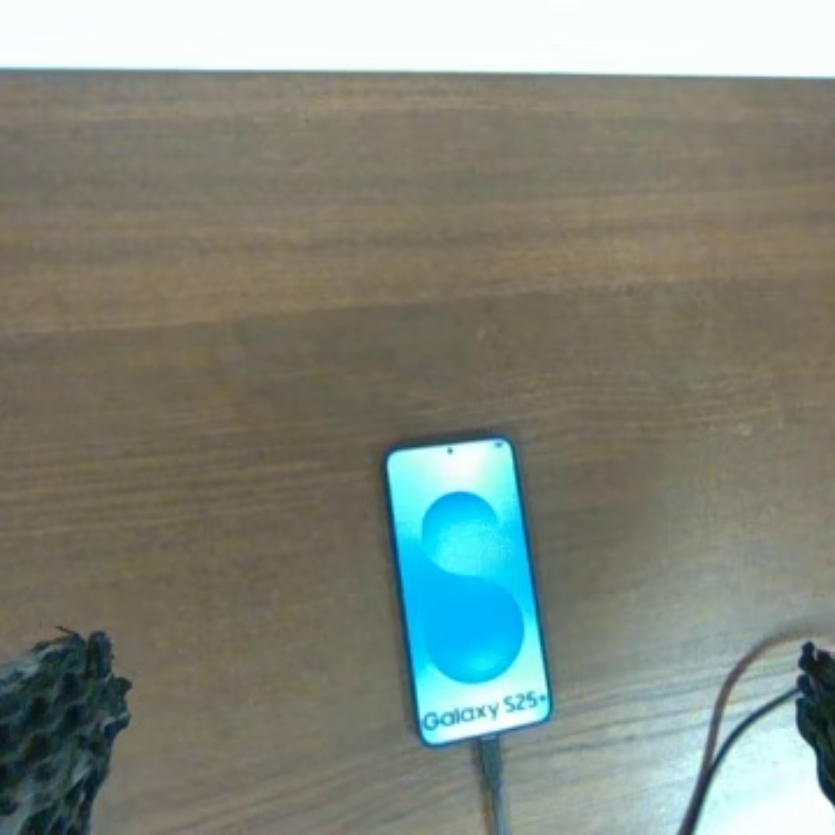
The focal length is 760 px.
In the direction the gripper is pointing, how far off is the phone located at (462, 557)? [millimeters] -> 266 millimeters
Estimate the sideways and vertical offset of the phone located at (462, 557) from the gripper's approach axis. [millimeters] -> 8 millimeters left and 177 millimeters down
